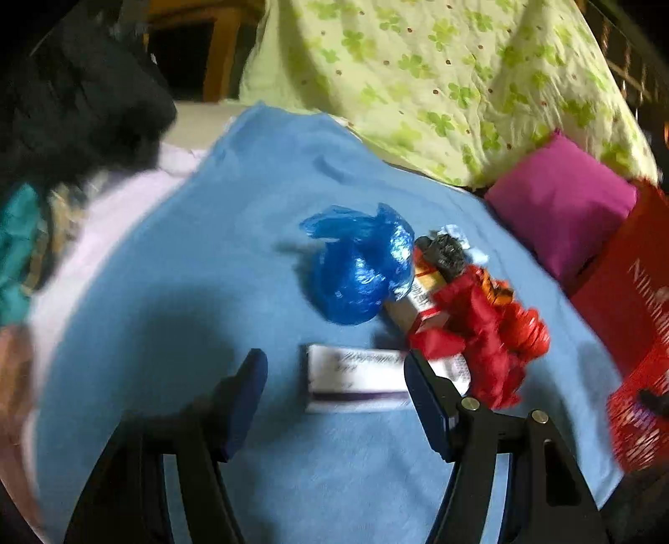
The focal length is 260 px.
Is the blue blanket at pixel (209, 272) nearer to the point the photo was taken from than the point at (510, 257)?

Yes.

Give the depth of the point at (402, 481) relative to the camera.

~0.130 m.

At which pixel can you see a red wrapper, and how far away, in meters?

(489, 335), 0.171 m

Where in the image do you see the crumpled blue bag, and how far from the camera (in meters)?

(360, 268), 0.176 m

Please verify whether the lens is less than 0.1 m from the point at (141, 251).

No.

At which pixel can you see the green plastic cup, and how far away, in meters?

Not in this picture.

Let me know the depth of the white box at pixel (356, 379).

~0.160 m.

